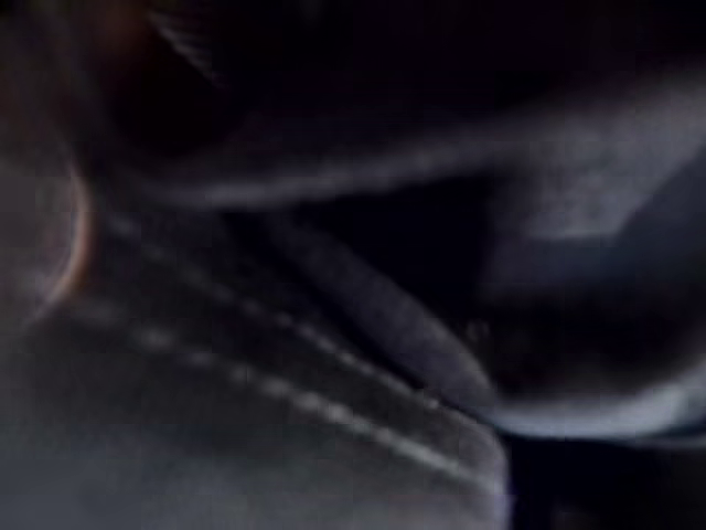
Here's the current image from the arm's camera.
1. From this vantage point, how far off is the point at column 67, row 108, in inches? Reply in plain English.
The distance between the lens and the point at column 67, row 108 is 2.9 in.
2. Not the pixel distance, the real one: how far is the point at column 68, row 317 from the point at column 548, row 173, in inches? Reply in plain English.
The straight-line distance between the point at column 68, row 317 and the point at column 548, row 173 is 3.9 in.
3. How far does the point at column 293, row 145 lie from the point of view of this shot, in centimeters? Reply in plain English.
From the lens, the point at column 293, row 145 is about 6.2 cm away.
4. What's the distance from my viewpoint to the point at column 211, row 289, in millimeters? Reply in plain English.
The point at column 211, row 289 is at a depth of 78 mm.
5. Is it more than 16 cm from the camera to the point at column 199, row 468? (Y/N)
N
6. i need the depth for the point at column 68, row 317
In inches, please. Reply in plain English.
The point at column 68, row 317 is at a depth of 2.7 in.
